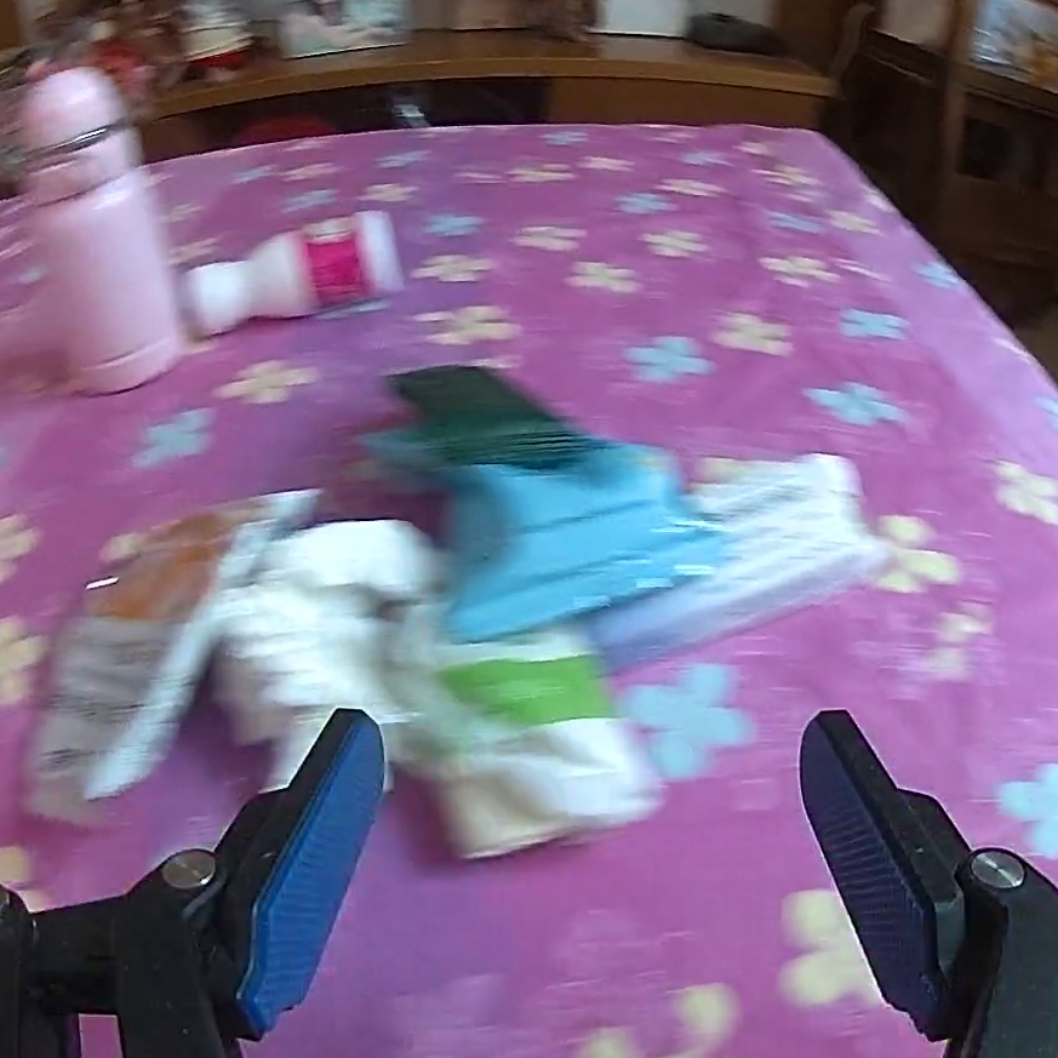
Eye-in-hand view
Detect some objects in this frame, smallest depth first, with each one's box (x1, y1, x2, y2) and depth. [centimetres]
orange silver snack wrapper: [25, 491, 318, 823], 19.3 cm
pink thermos bottle: [23, 67, 184, 393], 26.9 cm
white pink plastic bottle: [181, 212, 404, 336], 34.8 cm

